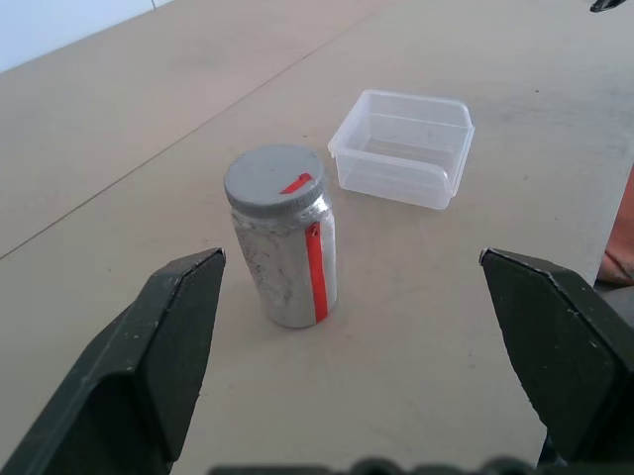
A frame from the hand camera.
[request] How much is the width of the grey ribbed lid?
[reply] 0.047 metres.
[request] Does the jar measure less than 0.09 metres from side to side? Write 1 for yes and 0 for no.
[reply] 1
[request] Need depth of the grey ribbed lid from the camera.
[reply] 0.184 metres.
